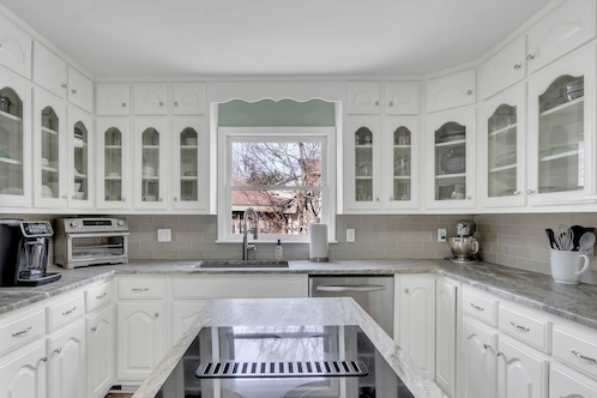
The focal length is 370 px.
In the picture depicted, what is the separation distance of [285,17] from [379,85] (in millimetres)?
1194

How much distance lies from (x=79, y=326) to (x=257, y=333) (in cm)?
155

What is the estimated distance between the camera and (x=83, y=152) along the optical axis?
9.22ft

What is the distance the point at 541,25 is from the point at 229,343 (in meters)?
2.37

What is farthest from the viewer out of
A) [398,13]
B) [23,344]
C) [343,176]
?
[343,176]

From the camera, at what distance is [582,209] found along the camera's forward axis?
1.92 meters

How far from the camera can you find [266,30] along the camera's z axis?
2321mm

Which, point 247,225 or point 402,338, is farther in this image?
point 247,225

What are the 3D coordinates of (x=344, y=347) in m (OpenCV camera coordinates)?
(0.14, 0.46, 1.13)

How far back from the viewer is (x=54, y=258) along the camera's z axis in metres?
2.74

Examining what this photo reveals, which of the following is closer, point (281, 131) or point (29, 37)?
point (29, 37)

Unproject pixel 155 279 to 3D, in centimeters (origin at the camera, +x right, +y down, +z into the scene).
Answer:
(-105, 59, 264)

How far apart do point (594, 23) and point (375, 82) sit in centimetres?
146

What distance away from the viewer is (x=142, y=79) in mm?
3000

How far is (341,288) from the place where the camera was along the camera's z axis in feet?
8.71

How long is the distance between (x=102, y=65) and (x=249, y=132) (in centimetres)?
125

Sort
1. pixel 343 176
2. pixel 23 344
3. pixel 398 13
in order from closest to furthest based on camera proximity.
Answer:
pixel 23 344, pixel 398 13, pixel 343 176

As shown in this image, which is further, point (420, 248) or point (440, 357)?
point (420, 248)

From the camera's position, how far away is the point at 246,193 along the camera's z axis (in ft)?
11.1

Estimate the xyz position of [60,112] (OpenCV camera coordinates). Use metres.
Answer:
(-1.64, -0.59, 2.50)

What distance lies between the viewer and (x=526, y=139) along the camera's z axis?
7.69ft

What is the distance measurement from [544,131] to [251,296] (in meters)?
2.09

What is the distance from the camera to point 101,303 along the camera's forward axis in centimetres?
242
